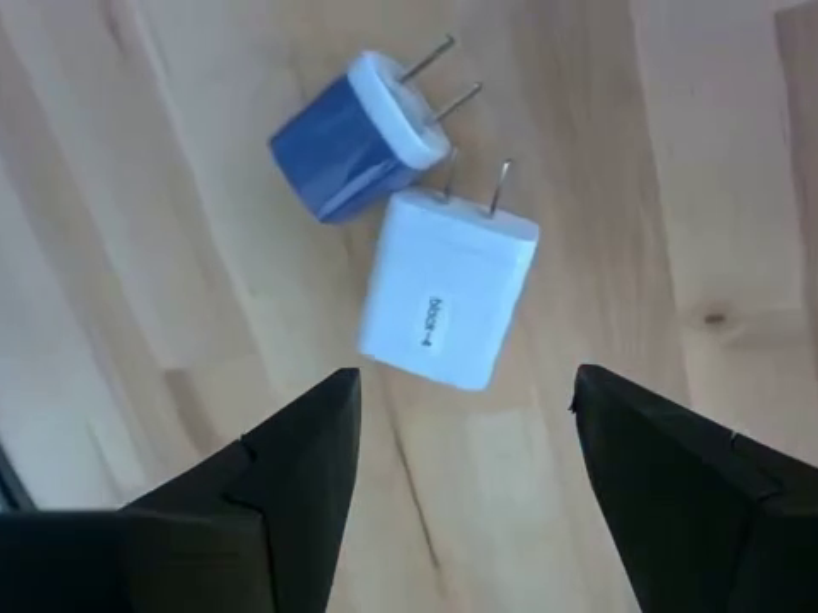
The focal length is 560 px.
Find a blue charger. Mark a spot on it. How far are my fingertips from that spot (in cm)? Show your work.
Where the fingertips would meet: pixel (482, 400), depth ≈ 10.9 cm
Blue charger: pixel (363, 142), depth ≈ 13.1 cm
Forward = object depth - fingertip depth = 13.1 - 10.9 = 2.2 cm
Right of the fingertips ≈ -2.6 cm
Down from the fingertips ≈ -5.7 cm
Total distance = √(forward² + right² + down²) = √(2.2² + (-2.6)² + (-5.7)²) = 6.6 cm
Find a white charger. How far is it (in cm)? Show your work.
Position in the image: (454, 246)
Opposite edges: (378, 243), (522, 285)
Size in the image = √((522 - 378)² + (285 - 243)²) = 150 px
True size ≈ 3.8 cm
Depth = focal length × true size / size in the image = 560 × 3.8 / 150 = 14.2 cm
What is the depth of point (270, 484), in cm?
6.2
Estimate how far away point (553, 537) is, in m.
0.20
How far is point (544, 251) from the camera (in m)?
0.16
